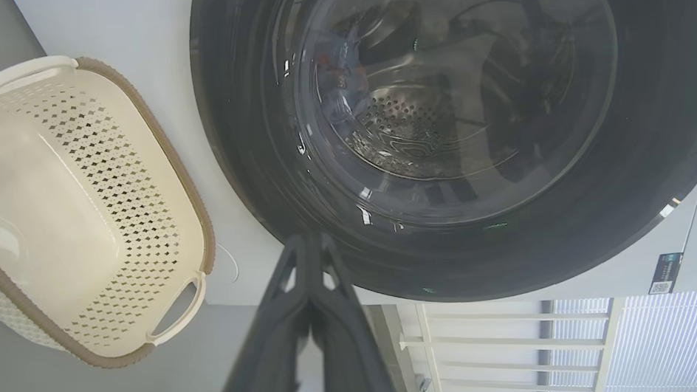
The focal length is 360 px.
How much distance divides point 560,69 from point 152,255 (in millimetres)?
502

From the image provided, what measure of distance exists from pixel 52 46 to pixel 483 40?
45.7cm

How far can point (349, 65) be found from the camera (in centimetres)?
34.5

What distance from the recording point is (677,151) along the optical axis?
0.298 m

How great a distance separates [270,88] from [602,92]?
0.953 feet

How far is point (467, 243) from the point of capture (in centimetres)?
39.0

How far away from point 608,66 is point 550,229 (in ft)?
0.504

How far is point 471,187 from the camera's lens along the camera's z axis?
1.251ft

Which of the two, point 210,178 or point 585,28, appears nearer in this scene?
point 585,28

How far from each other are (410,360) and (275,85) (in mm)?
1559

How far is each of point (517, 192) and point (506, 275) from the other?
0.088 metres

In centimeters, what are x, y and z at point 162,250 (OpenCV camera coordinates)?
(-24.6, 7.3, 45.4)

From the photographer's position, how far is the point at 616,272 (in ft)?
1.301

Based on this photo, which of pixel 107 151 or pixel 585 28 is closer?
pixel 585 28

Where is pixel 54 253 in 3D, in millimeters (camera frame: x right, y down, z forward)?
(-343, 69, 384)

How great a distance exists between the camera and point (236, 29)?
29.4cm

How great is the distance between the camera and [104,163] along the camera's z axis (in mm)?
412

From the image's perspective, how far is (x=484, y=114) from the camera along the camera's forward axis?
0.349m

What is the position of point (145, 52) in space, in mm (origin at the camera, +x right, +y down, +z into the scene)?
(-213, -150, 347)

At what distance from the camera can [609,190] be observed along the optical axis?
1.095 feet
